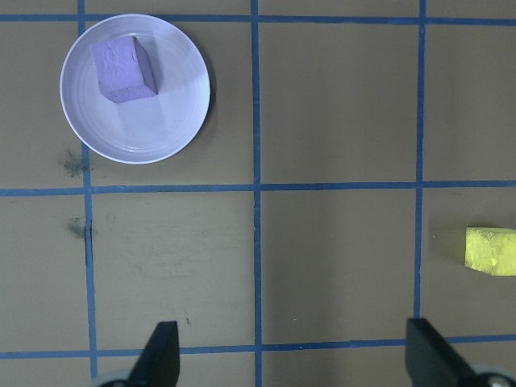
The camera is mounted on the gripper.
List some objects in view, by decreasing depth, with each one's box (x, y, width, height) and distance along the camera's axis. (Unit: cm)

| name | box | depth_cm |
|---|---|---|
| white plate | [60, 15, 150, 149] | 52.5 |
| yellow foam block | [465, 227, 51, 49] | 50.0 |
| purple foam block | [90, 36, 67, 67] | 46.1 |

